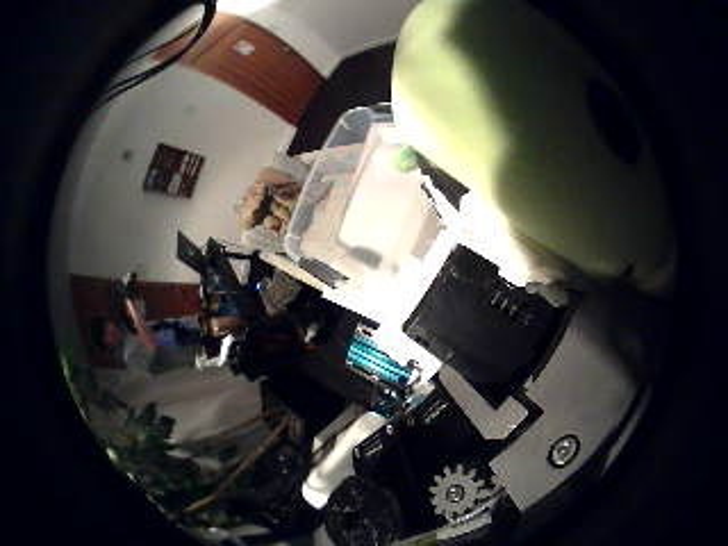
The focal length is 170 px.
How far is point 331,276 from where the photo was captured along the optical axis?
35.7 cm

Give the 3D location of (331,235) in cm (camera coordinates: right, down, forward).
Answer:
(-9.6, -10.8, 54.5)

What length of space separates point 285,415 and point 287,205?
1.559 meters

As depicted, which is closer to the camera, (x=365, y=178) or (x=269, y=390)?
(x=365, y=178)

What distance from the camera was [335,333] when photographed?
138.7 centimetres

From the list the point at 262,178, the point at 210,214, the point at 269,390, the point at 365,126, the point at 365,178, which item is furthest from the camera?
the point at 210,214

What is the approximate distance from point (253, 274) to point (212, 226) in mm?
880

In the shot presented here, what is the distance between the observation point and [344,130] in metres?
0.414

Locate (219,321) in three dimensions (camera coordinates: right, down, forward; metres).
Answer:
(-0.645, 0.243, 0.624)

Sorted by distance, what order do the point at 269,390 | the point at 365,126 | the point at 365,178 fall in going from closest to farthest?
the point at 365,126 → the point at 365,178 → the point at 269,390

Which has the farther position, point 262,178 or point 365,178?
point 262,178

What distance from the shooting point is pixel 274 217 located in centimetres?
92.9

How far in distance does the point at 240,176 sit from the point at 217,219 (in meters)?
0.656

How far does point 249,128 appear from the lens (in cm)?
162.7

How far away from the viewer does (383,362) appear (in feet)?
1.669

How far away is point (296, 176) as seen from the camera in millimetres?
1018

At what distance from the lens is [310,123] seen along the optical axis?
1984 millimetres

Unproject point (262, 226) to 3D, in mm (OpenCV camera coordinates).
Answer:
(-604, -262, 955)

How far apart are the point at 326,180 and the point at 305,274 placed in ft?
1.773

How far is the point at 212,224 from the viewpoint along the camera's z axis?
5.754ft

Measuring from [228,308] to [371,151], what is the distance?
3.392ft

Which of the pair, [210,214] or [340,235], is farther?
[210,214]

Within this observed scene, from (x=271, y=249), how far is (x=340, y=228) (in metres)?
0.696
